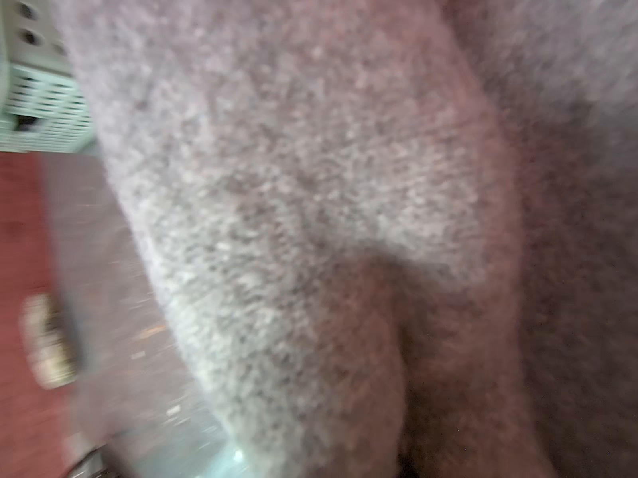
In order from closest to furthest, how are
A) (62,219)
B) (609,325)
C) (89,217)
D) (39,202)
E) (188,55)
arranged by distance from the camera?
(188,55) → (609,325) → (89,217) → (62,219) → (39,202)

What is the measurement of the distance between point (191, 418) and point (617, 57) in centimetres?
33.8

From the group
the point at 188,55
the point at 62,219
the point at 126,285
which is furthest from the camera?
the point at 62,219

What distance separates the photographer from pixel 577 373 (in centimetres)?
7.9

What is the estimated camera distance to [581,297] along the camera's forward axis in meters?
0.075

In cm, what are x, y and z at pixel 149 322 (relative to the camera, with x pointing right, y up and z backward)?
(-17.6, -8.1, -29.8)

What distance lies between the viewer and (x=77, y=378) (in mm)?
530

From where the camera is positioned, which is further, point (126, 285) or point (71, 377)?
point (71, 377)

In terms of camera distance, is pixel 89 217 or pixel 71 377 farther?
pixel 71 377

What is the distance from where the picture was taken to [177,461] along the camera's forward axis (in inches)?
11.34

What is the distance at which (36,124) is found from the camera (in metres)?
0.273

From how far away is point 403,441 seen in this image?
71 millimetres

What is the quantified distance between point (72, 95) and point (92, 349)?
0.381 metres

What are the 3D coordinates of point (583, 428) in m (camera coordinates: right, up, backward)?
(0.085, -0.056, -0.080)

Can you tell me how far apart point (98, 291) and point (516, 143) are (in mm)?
499

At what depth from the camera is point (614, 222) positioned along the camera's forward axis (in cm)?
6.8

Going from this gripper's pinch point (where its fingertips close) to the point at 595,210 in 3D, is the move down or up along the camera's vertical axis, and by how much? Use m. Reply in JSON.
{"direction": "up", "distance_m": 0.057}

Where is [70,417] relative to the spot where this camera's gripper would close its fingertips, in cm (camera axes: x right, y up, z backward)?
(-50.2, -28.5, -48.9)

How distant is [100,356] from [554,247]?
0.550 m

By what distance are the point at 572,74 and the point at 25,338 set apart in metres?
0.789

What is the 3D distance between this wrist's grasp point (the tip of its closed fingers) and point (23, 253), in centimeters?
70.1

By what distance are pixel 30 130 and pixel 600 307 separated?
43.5 centimetres

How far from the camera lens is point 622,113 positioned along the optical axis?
6.4 cm

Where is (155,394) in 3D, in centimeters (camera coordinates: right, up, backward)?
(-17.4, -15.6, -30.7)

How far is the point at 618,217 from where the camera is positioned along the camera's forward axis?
0.221 feet

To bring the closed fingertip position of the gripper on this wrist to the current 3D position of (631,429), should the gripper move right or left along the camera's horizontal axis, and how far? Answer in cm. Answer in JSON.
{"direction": "right", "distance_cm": 8.4}
